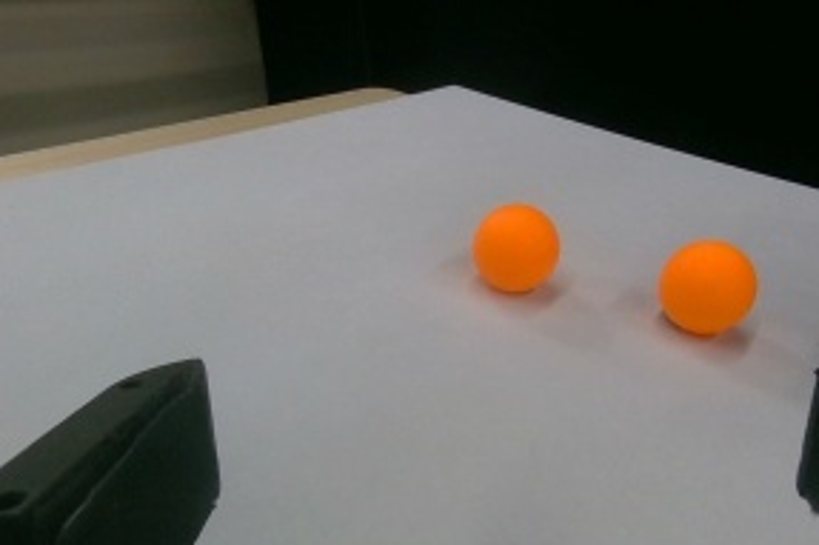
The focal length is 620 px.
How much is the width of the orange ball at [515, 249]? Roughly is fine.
Just about 4 cm.

